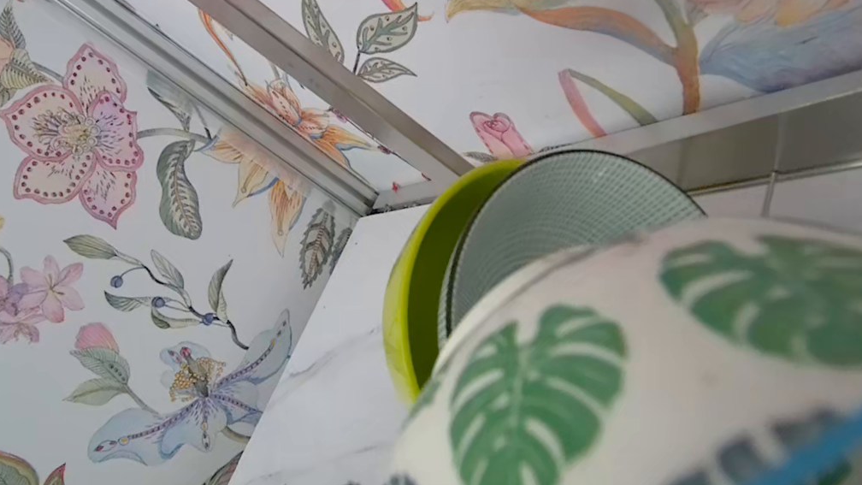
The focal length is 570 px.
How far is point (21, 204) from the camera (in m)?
0.585
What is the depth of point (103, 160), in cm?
62.2
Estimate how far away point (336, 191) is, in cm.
71.2
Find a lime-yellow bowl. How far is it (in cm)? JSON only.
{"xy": [414, 295], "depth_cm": 18.5}
